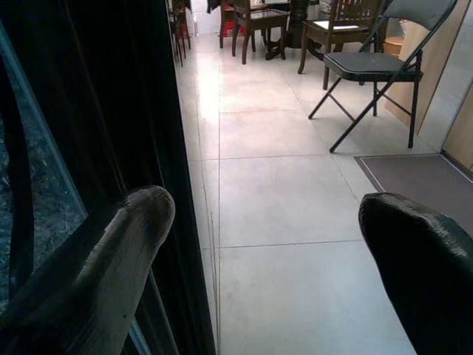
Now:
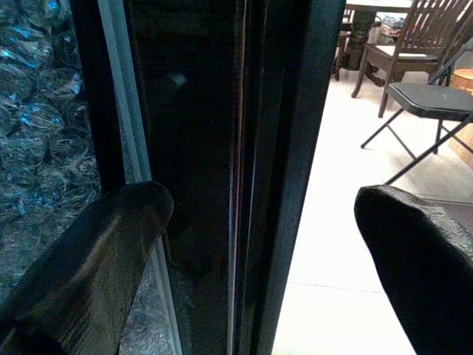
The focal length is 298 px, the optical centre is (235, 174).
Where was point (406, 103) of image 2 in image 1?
[339, 70]
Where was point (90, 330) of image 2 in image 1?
on the gripper
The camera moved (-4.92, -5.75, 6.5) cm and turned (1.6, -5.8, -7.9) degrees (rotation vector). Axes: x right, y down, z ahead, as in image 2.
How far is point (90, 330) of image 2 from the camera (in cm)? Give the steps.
Same point in image 1: it moves with the camera, so can't triangulate
Depth by eye ≈ 5.7 cm
